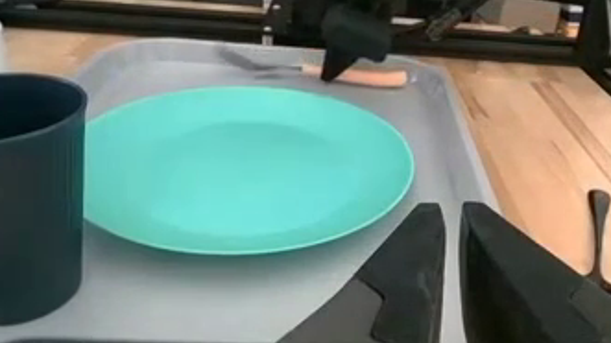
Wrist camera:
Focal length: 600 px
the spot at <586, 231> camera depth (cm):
41.7
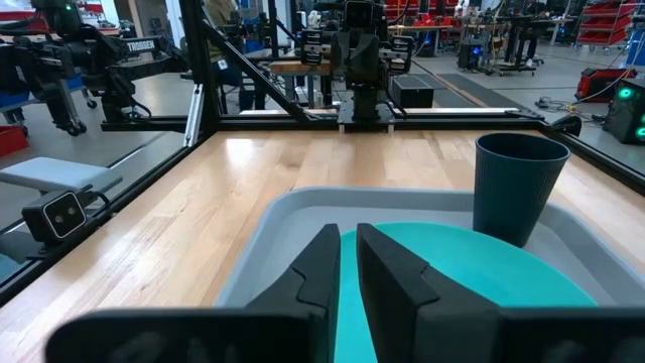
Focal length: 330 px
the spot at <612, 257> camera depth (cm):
29.2
